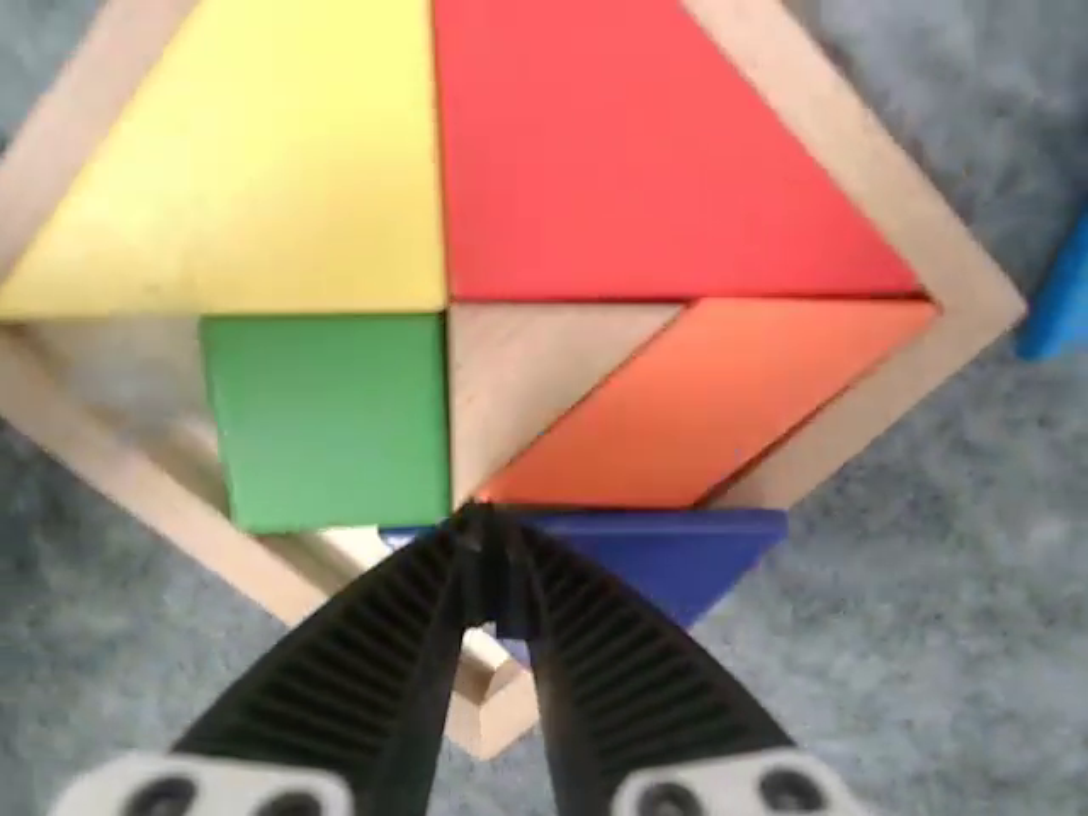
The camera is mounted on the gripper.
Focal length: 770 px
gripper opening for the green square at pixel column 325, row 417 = 3.6 cm
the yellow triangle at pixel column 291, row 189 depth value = 10.8 cm
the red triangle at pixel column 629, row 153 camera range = 10.5 cm
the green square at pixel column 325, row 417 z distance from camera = 12.1 cm
